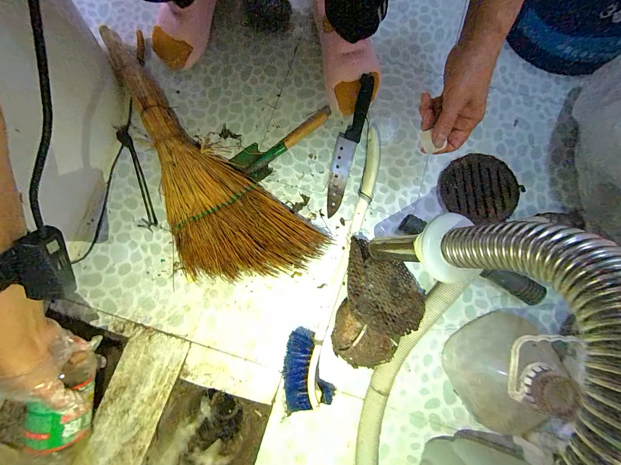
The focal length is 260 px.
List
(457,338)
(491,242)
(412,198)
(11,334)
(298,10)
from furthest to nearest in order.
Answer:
1. (298,10)
2. (412,198)
3. (457,338)
4. (11,334)
5. (491,242)

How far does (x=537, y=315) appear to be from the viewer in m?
0.427

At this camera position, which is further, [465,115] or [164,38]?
[164,38]

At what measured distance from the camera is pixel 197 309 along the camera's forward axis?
1.441 ft

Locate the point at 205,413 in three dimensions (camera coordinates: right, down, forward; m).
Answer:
(-0.207, 0.357, 0.521)

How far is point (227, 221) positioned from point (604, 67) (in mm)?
683

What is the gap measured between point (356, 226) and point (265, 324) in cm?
22.0

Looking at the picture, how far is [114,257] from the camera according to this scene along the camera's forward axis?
1.493 feet

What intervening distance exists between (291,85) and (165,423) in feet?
2.137

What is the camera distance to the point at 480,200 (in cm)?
44.9

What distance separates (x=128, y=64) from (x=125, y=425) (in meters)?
0.599

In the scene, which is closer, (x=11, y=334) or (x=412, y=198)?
(x=11, y=334)

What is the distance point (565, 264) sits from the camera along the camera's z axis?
0.482 ft

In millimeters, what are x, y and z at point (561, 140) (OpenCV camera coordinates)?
(458, -169, 484)

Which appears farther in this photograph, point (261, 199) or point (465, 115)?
point (261, 199)

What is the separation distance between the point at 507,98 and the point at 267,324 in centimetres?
60.9

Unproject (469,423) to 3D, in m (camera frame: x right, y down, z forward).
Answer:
(0.239, 0.287, 0.398)

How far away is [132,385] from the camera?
416 millimetres

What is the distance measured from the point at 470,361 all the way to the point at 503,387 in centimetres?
4.6

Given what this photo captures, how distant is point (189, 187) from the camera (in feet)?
1.456

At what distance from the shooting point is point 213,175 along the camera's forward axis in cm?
44.8

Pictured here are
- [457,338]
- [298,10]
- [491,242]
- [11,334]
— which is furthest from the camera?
[298,10]

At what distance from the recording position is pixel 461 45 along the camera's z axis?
0.965 ft
